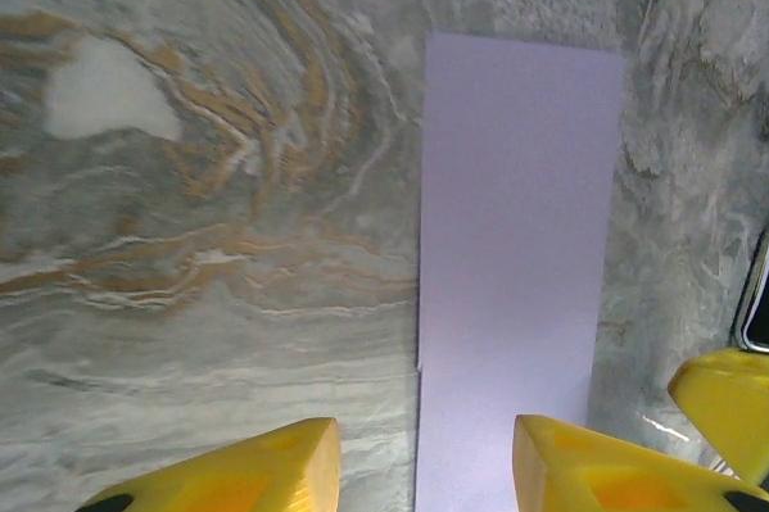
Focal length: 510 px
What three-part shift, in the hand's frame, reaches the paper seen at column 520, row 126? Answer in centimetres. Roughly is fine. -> Approximately 3 cm to the right, 4 cm up and 10 cm forward.
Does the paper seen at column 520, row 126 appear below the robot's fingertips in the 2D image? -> No.
